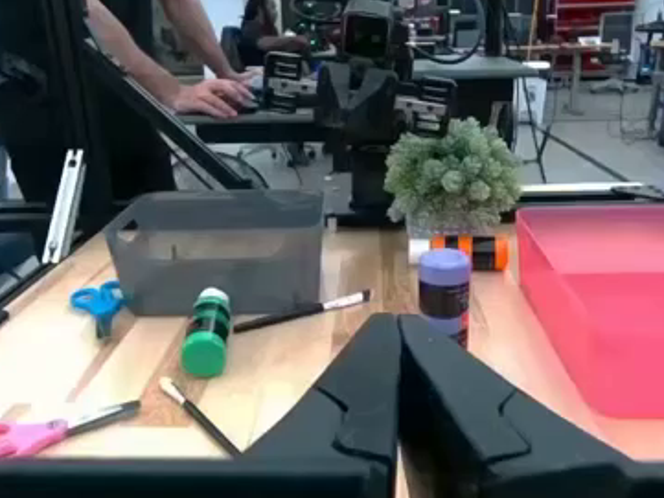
Question: Seen from the camera, which is farther off, the spot at x=194, y=405 or the spot at x=561, y=265?
1. the spot at x=561, y=265
2. the spot at x=194, y=405
Answer: 1

Question: What's the distance to the spot at x=271, y=261 from the camera position?
1. 81.6 cm
2. 53.2 cm
Answer: 2

Question: I need to know if the spot at x=56, y=61 is closer than 200 cm to the camera.
1. No
2. Yes
Answer: 2

Question: Judge whether the spot at x=497, y=120 lies more than 50 cm away from the camera.
1. No
2. Yes
Answer: 2

